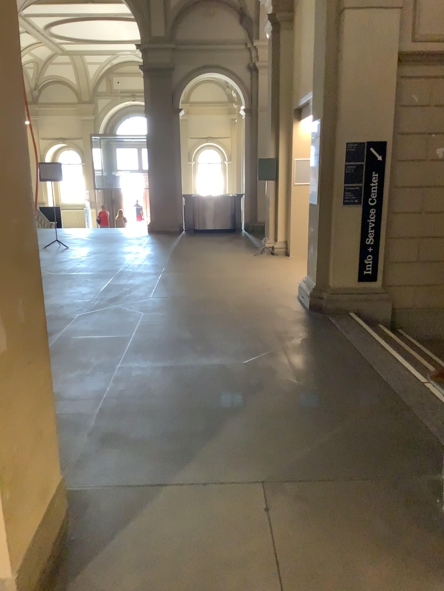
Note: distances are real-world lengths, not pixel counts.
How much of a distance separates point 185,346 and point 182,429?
4.83 ft

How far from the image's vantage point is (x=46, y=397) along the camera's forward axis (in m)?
2.00

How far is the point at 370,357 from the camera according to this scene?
4109 mm

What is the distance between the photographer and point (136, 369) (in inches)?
154

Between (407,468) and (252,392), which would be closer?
(407,468)

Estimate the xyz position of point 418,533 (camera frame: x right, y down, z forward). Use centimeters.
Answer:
(85, 105, 211)

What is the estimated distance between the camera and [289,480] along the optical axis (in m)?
2.49

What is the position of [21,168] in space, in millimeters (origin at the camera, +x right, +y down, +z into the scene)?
(-695, -419, 1708)

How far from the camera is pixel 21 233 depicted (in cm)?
169

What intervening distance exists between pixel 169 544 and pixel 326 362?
2.28m

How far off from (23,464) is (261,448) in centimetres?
143

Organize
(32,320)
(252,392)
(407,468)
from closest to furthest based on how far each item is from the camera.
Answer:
(32,320) → (407,468) → (252,392)

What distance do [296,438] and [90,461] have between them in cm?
117

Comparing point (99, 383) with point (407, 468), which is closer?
point (407, 468)

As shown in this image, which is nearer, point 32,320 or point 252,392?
point 32,320

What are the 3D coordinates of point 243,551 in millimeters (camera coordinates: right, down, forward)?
(89, 1082, 2023)

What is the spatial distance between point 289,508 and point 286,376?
152 cm

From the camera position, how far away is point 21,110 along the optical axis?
1712 millimetres

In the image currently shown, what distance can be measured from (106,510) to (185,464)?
50 centimetres

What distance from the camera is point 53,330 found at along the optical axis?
4.86 metres

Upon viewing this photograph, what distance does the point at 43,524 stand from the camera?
192cm

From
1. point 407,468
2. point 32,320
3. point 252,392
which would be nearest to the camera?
point 32,320

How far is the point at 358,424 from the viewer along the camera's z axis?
3.02m
